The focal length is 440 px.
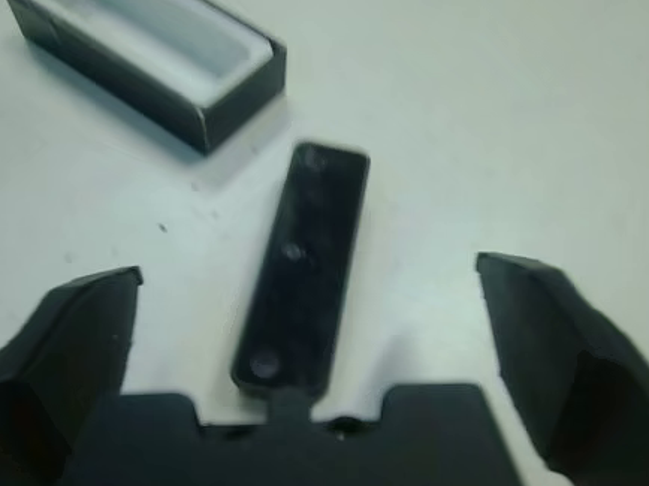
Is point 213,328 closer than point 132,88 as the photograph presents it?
Yes

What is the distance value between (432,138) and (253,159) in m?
0.07

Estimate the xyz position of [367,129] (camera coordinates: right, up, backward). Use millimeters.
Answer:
(17, 46, -187)

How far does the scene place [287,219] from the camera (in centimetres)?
14.1

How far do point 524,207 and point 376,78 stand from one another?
8.4cm

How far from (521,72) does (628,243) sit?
9.1cm

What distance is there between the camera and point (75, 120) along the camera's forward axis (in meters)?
0.17

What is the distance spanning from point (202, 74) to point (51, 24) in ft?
0.19

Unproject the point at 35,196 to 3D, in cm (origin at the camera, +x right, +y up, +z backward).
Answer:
(-10.1, 1.6, -15.2)

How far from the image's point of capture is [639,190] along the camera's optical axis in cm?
18.7

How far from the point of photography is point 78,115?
17.3 cm

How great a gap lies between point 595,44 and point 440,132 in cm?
10.7

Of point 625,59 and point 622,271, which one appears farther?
point 625,59

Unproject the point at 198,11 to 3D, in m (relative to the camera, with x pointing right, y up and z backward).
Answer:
(-0.049, 0.089, -0.178)

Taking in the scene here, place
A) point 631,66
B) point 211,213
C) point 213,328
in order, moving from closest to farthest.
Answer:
point 213,328, point 211,213, point 631,66

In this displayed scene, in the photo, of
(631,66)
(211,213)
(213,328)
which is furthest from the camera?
(631,66)

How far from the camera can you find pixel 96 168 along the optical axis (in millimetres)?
161

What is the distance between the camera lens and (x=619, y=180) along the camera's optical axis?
18.8 centimetres

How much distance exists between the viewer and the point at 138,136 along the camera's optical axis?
0.17 m

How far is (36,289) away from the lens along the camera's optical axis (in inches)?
5.31

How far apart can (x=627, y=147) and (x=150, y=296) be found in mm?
201

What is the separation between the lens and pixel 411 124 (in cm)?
19.1

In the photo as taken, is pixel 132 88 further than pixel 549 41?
No
